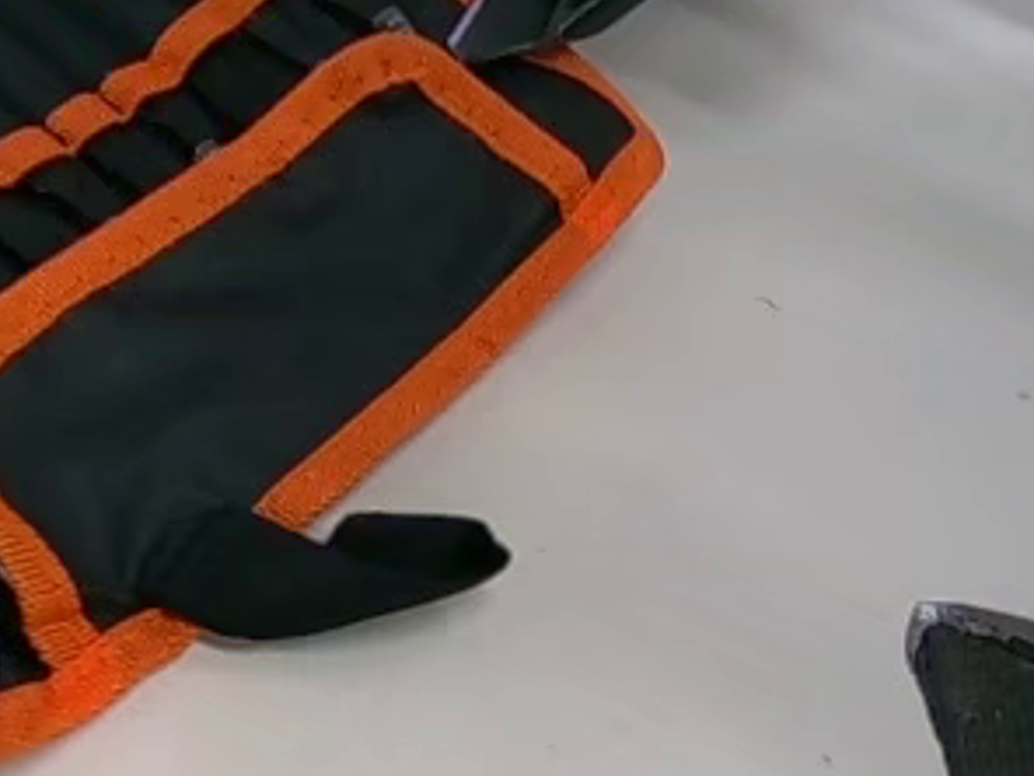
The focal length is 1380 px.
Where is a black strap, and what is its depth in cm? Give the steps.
Location: (326, 568)
Endpoints: (145, 571), (484, 583)
Size in pixels = sqrt((484 - 145)^2 + (583 - 571)^2) = 339 px
True size: about 5.8 cm
Depth = focal length * true size / size in pixels = 1380 * 5.8 / 339 = 23.6 cm
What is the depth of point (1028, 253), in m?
0.316
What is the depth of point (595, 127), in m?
0.300
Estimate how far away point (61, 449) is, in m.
0.232
